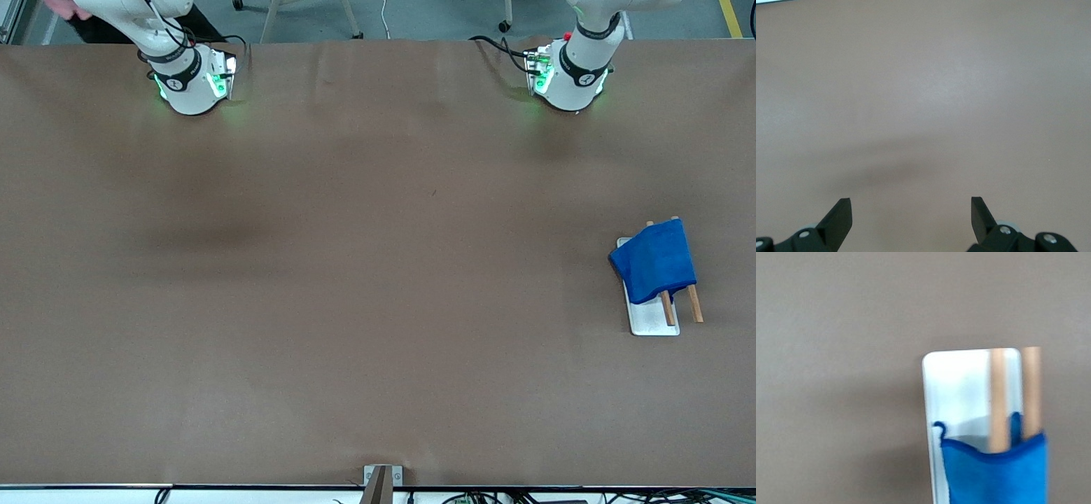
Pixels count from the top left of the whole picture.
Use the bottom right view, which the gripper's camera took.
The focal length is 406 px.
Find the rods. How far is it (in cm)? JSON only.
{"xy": [1032, 386], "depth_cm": 36.0}
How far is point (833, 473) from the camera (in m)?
0.421
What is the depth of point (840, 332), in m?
0.407
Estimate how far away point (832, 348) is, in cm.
40.7
